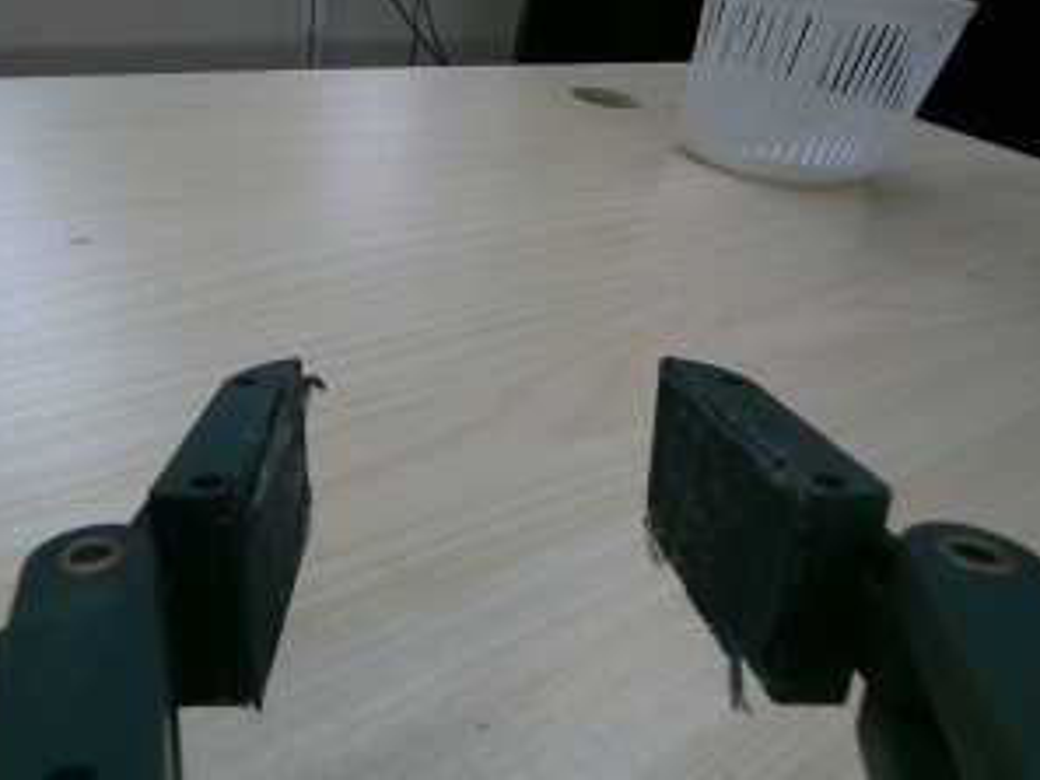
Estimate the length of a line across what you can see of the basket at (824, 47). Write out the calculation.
Physical size: about 12.1 cm
Edge pixels: (701, 20), (912, 114)
Size in pixels = sqrt((912 - 701)^2 + (114 - 20)^2) = 231 px
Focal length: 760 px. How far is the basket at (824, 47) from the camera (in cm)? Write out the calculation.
Distance from the camera = focal length * physical size / size in pixels = 760 * 12.1 / 231 = 39.8 cm
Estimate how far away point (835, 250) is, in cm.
35.2
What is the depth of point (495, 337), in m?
0.247
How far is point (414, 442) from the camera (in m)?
0.200
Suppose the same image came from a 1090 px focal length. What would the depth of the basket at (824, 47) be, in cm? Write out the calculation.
Distance from the camera = focal length * physical size / size in pixels = 1090 * 12.1 / 231 = 57.1 cm
